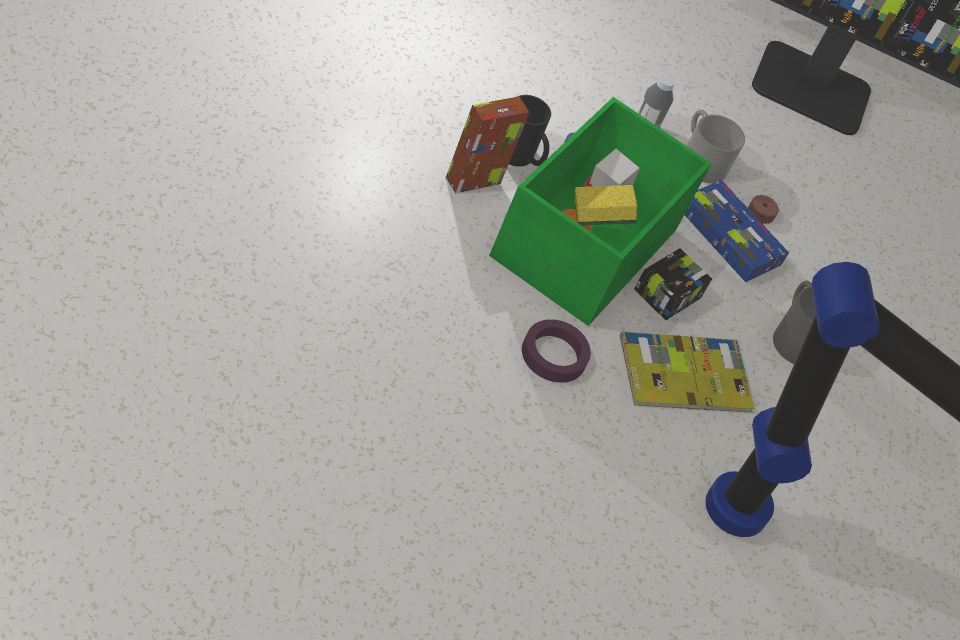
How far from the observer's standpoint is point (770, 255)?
2.92m

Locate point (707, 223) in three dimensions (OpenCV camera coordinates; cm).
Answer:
(39.0, -16.5, 293.4)

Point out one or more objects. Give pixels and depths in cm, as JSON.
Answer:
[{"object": "book", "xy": [686, 372], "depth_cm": 273.4}, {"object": "block", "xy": [614, 171], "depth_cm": 281.2}]

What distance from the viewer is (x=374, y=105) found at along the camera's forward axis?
2.94 m

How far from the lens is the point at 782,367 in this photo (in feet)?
9.22

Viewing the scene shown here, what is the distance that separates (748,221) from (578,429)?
0.57 meters

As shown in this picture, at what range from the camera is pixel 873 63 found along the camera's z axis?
3387 mm

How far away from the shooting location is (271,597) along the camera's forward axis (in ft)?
7.54

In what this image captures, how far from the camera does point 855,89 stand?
130.07 inches

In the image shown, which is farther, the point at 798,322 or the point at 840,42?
the point at 840,42

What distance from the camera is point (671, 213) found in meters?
2.77

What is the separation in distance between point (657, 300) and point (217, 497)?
2.719 ft

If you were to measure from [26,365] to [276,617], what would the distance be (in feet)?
1.70

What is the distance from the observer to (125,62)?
2.84 meters

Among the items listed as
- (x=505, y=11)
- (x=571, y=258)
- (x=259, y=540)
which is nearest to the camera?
(x=259, y=540)

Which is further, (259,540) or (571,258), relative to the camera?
(571,258)

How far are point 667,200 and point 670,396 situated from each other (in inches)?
15.24

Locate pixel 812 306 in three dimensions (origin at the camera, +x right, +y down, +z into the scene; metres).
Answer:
(0.551, -0.022, 2.837)
